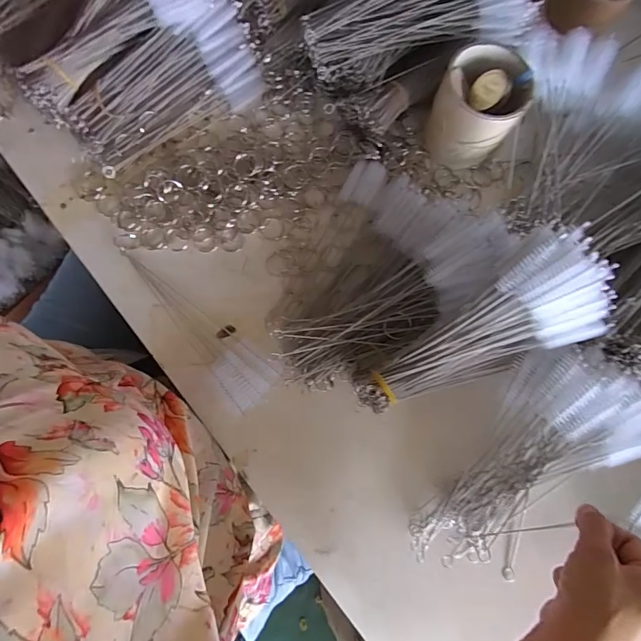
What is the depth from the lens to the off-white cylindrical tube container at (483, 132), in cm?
40.2
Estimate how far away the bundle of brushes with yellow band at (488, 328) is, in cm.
32.5
